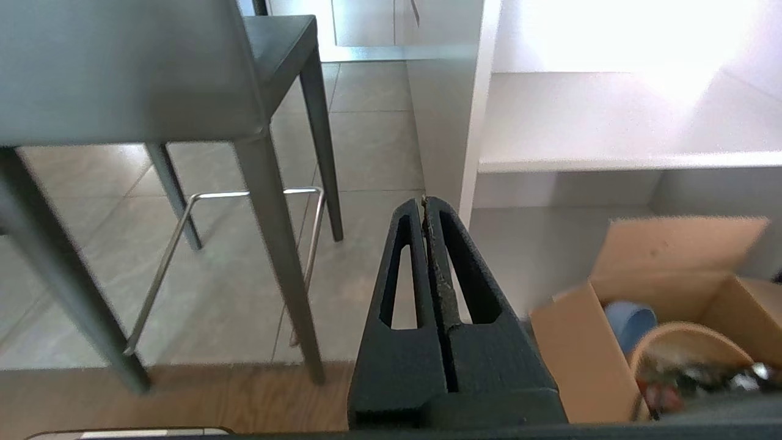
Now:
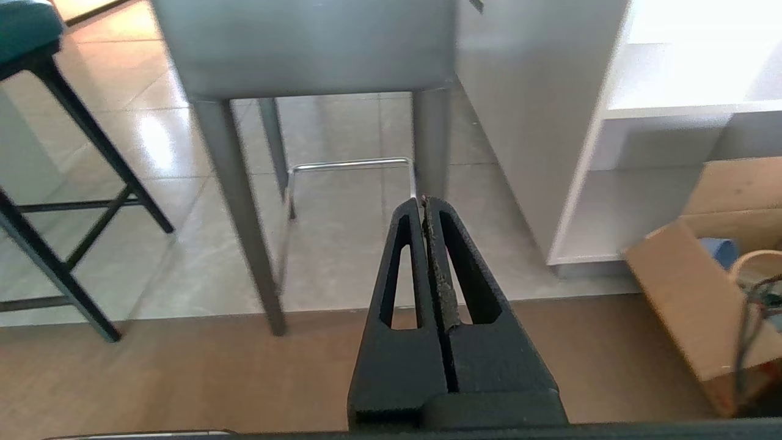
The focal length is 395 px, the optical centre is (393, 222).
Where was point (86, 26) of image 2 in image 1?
hidden
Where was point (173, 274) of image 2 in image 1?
[47, 312]
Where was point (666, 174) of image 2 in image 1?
[602, 215]
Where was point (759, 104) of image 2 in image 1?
[663, 160]
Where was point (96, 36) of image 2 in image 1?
hidden
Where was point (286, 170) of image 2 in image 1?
[182, 199]
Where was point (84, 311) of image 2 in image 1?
out of view
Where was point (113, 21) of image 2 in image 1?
hidden
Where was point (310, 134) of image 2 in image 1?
hidden
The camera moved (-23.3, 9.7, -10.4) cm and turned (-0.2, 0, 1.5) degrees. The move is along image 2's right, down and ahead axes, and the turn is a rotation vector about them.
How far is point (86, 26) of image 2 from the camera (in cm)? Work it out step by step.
Same point in image 1: hidden, so can't triangulate
Depth by eye ≈ 308.0 cm
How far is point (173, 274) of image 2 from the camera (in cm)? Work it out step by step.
Same point in image 1: (47, 312)
Lens distortion: small
Without the rotation = (47, 312) rotated by (0.2, 0, -1.5) degrees = (50, 320)
Parallax in x = 50 − 173 = -123 px
Pixels from centre = 50 − 393 = -343 px
Depth = (focal length × move right − pixels from centre × move ahead) ÷ parallax = (395 × (-23.3) − (-343) × (-10.4)) ÷ (-123) = (-9203.5 − 3567.2) ÷ (-123) = -12770.7 ÷ (-123) = 103.8 cm
